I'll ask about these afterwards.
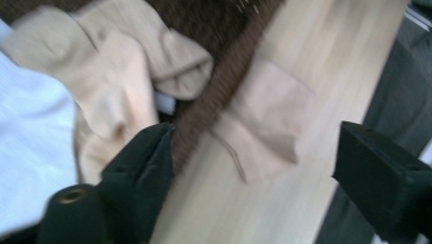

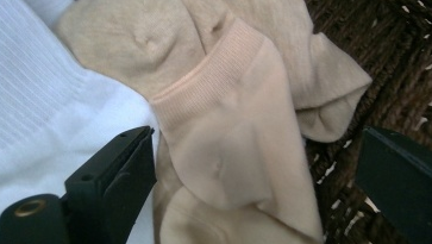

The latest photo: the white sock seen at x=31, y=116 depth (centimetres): 12.4
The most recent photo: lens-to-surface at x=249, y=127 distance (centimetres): 12.2
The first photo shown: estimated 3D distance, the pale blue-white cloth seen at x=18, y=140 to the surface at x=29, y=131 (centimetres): 1.2
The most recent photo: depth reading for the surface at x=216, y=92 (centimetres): 13.7
